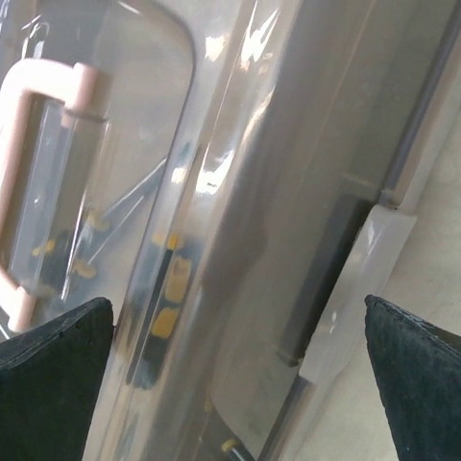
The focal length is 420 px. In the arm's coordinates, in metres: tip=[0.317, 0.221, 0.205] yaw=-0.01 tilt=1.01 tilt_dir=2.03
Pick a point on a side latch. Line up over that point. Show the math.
Side latch: at (348, 288)
Going straight down, the gripper lands at: (298, 299)
Offset right in the picture: about 0.019 m
Offset up in the picture: about 0.005 m
Picture right, in the arm's axes = (cos(yaw), sin(yaw)) = (cos(-0.01), sin(-0.01)) = (1.000, -0.010)
Picture up, in the arm's axes = (-sin(yaw), cos(yaw)) = (0.010, 1.000)
Move = offset right * picture right + offset up * picture up = 0.019 * (1.000, -0.010) + 0.005 * (0.010, 1.000) = (0.019, 0.005) m
New position = tip + move = (0.317, 0.221) + (0.019, 0.005) = (0.336, 0.226) m
Length of the move = sqrt(0.019^2 + 0.005^2) = 0.01965 m
Lined up before the move (within 0.02 m)? 0.01965 < 0.02, so yes
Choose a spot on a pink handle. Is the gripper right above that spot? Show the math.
Pink handle: at (12, 182)
Going straight down, the gripper lands at: (298, 299)
Offset right in the picture: about -0.112 m
Offset up in the picture: about 0.053 m
Picture right, in the arm's axes = (cos(yaw), sin(yaw)) = (cos(-0.01), sin(-0.01)) = (1.000, -0.010)
Picture up, in the arm's axes = (-sin(yaw), cos(yaw)) = (0.010, 1.000)
Move = offset right * picture right + offset up * picture up = -0.112 * (1.000, -0.010) + 0.053 * (0.010, 1.000) = (-0.111, 0.054) m
New position = tip + move = (0.317, 0.221) + (-0.111, 0.054) = (0.206, 0.275) m
Length of the move = sqrt((-0.111)^2 + 0.054^2) = 0.123 m
Lined up (within 0.02 m)? 0.123 >= 0.02, so no
